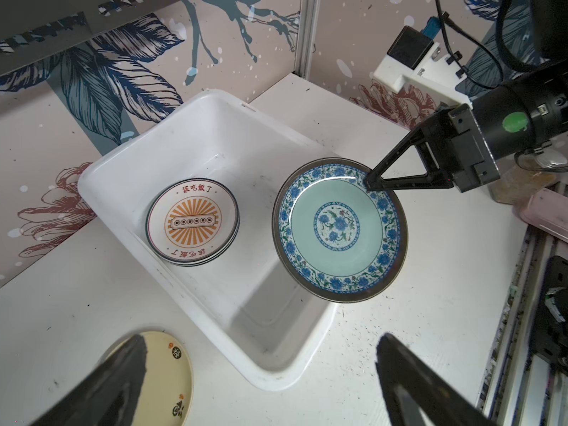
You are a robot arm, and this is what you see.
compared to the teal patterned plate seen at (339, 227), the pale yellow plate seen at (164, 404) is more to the left in this shot.
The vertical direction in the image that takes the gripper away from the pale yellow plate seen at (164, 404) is up.
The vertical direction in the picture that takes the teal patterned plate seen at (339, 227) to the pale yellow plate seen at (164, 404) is down.
